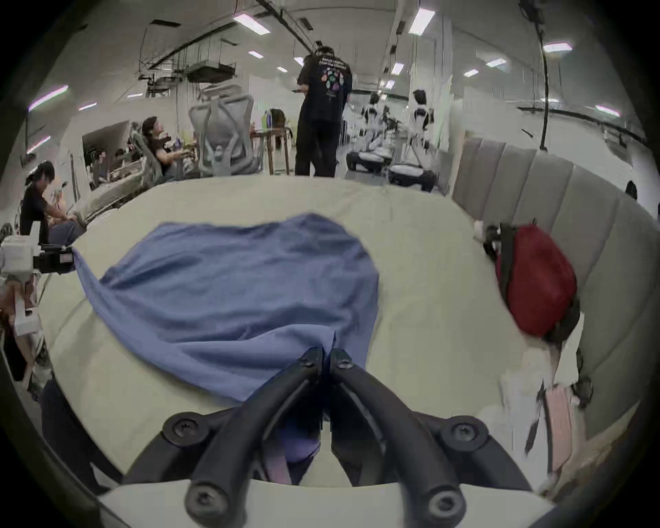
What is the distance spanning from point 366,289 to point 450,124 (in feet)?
9.898

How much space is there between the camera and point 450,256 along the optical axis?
453mm

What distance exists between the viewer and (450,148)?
6.995 feet

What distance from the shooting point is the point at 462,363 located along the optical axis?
22.8 cm

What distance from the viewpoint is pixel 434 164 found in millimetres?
2379

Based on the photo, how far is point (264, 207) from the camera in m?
0.623

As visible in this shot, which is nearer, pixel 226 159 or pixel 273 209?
pixel 273 209

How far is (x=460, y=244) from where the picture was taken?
20.04 inches

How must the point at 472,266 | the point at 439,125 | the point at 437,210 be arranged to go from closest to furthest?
the point at 472,266
the point at 437,210
the point at 439,125

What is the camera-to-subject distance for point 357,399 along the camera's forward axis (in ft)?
0.214

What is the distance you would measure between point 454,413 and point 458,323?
16.0 centimetres

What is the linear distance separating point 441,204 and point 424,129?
274.1cm

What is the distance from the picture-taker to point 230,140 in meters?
1.150

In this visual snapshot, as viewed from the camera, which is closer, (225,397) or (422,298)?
(225,397)

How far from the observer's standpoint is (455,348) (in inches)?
9.81

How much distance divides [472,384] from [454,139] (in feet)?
10.157

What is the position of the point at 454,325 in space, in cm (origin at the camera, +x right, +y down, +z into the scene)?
(21.5, 10.6, 28.5)

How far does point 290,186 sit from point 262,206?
27.7 cm

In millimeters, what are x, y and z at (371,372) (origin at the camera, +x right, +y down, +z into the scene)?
(53, 140, 226)

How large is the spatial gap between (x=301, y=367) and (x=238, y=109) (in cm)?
165.5

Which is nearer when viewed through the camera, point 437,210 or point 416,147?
point 437,210

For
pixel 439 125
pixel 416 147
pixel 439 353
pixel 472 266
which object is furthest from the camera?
pixel 416 147

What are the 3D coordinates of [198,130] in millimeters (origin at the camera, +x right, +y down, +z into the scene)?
(-925, -939, 952)
